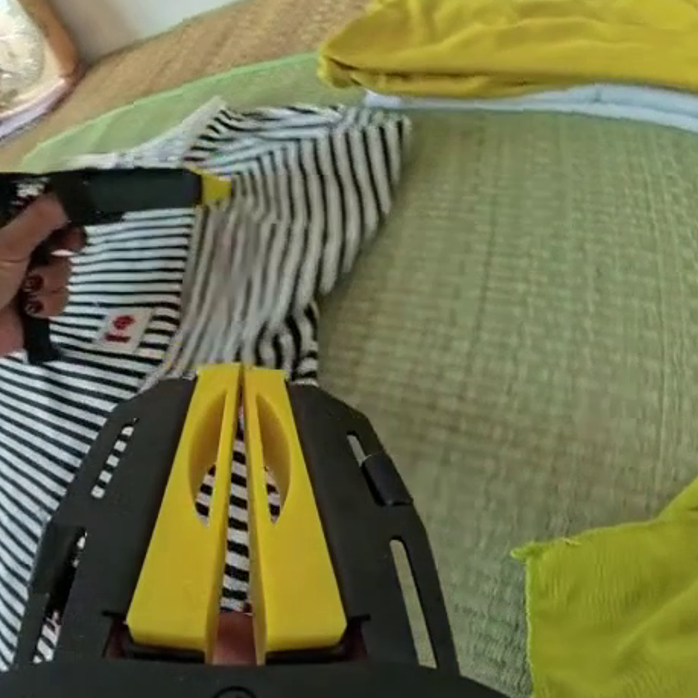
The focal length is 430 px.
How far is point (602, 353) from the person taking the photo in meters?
0.169

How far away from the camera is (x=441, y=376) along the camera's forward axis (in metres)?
0.186

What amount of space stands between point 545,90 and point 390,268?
0.510 feet

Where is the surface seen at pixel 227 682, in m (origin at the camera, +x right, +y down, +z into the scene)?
(-0.013, 0.042, 0.043)

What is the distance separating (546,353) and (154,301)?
228 mm

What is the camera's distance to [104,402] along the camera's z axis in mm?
229

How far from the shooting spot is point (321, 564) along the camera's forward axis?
0.068 metres

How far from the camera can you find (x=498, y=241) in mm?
211

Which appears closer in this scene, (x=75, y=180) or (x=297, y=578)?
(x=297, y=578)

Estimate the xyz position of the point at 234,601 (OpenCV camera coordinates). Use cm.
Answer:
(-4.6, 11.1, 16.3)

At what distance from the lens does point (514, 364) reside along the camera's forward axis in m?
0.179

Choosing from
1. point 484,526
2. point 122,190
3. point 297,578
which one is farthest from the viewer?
point 122,190

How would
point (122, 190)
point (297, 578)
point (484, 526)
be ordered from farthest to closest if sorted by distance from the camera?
1. point (122, 190)
2. point (484, 526)
3. point (297, 578)

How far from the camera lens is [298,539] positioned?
0.234 feet

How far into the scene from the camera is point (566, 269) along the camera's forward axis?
0.629 ft

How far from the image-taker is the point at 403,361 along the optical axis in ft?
0.641

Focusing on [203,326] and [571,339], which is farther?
[203,326]

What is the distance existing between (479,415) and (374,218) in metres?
0.124

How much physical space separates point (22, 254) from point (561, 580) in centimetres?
27.9

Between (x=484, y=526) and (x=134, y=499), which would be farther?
(x=484, y=526)

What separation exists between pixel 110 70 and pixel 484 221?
72.5 cm

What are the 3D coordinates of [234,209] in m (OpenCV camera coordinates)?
(-0.074, -0.096, 0.276)

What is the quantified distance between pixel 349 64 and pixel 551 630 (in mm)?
306
